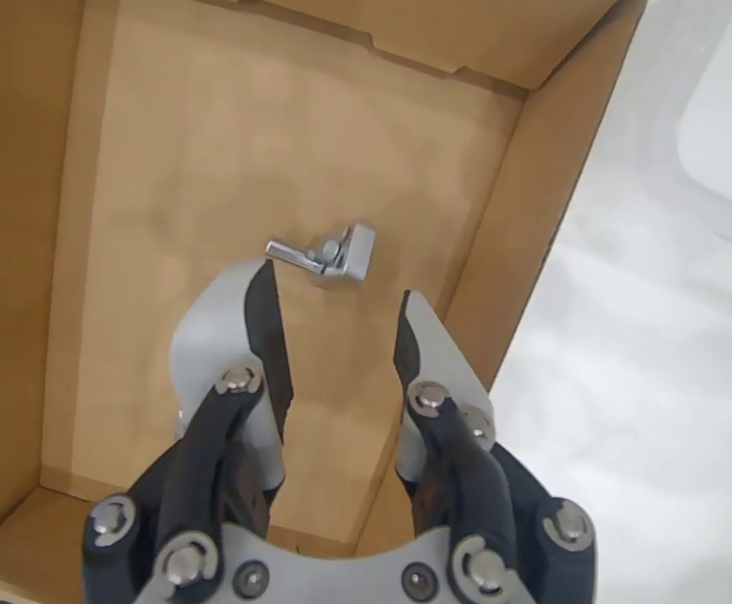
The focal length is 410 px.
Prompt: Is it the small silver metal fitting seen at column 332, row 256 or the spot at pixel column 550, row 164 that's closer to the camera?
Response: the spot at pixel column 550, row 164

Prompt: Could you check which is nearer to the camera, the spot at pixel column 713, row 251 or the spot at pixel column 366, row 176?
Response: the spot at pixel column 366, row 176

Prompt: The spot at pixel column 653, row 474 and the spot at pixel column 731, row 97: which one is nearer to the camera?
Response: the spot at pixel column 731, row 97

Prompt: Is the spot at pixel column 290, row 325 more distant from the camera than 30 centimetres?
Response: no

